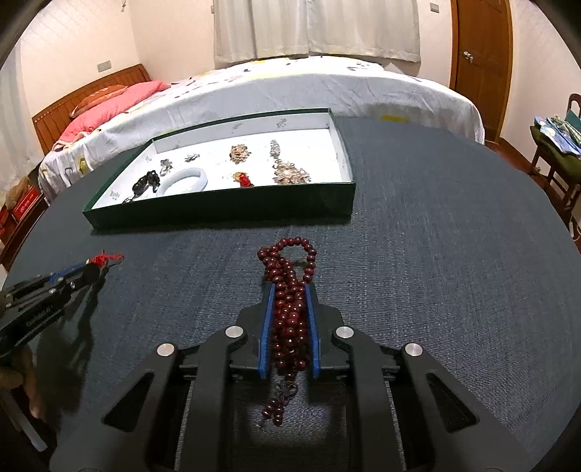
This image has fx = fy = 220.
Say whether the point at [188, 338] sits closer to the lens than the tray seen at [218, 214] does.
Yes

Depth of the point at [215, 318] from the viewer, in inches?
About 5.4 in

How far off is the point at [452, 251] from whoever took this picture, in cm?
About 15.1 cm

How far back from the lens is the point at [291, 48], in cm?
About 128.5 cm

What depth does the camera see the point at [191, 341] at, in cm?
About 12.5 cm

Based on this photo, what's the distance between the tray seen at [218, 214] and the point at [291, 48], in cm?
About 178.6 cm

